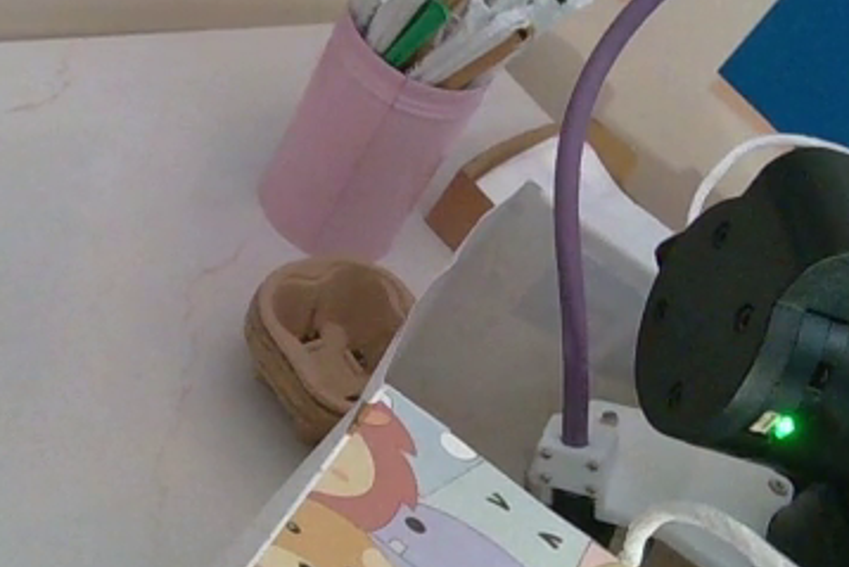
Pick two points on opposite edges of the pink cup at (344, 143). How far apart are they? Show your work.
True size ≈ 9.5 cm
Edge pixels: (294, 117), (424, 184)
Size in pixels = √((424 − 294)² + (184 − 117)²) = 146 px
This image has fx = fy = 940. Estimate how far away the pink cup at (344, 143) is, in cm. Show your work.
Distance = focal length × true size ÷ size in pixels = 940 × 9.5 ÷ 146 = 61.2 cm
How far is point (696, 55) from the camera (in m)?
0.840
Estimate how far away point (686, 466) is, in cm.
27.6
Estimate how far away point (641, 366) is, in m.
0.231
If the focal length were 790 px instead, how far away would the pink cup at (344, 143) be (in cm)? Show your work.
Distance = focal length × true size ÷ size in pixels = 790 × 9.5 ÷ 146 = 51.4 cm
